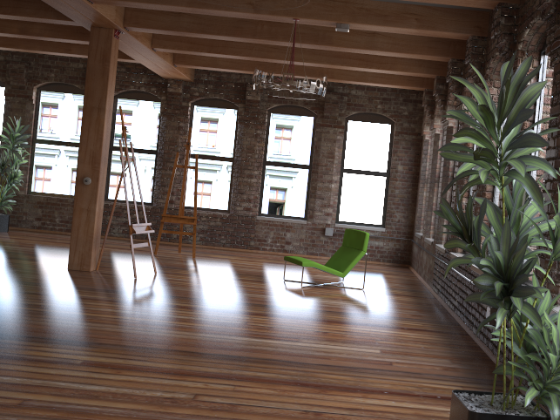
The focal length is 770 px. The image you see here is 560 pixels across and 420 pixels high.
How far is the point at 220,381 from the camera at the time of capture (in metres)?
5.18

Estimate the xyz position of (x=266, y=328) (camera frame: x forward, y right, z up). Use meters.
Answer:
(7.14, -0.12, -1.09)

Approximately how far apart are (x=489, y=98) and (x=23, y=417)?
2.89 metres

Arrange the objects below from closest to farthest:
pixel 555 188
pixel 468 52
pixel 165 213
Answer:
pixel 555 188, pixel 468 52, pixel 165 213

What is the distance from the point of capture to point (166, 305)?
796 cm

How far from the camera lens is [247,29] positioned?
9751 millimetres

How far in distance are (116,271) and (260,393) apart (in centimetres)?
567

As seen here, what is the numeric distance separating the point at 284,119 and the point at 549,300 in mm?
11017

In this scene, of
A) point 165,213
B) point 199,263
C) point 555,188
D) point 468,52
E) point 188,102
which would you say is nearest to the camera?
point 555,188

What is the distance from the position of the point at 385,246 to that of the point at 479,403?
34.6 ft

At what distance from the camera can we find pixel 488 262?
3.64 metres

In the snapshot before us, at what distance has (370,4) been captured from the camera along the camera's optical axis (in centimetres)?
818

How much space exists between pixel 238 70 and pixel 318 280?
12.6 feet

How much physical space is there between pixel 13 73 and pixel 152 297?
806 cm

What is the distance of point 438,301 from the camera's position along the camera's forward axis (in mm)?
10045

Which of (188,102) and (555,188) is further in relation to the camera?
(188,102)

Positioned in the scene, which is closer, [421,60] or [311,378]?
[311,378]

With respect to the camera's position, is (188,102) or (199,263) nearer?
(199,263)

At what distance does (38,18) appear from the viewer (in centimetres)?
999

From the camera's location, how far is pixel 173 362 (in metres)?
5.58

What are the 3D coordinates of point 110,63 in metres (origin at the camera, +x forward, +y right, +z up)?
(9.89, -2.13, 1.85)

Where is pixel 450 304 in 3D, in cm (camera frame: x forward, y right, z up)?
(919, 205, -114)

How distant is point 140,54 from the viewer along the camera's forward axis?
38.8 ft
